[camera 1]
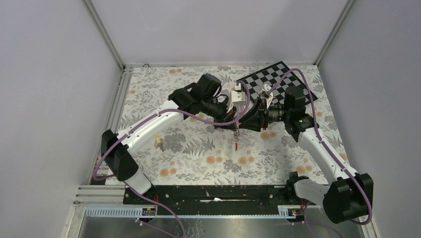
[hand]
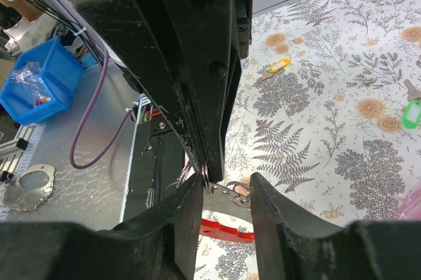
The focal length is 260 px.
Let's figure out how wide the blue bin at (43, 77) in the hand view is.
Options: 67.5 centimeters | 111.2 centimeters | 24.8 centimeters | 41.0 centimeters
24.8 centimeters
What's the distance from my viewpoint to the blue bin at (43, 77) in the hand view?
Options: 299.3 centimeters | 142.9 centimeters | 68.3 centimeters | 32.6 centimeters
68.3 centimeters
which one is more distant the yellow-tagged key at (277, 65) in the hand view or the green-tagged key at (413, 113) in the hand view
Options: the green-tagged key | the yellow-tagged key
the yellow-tagged key
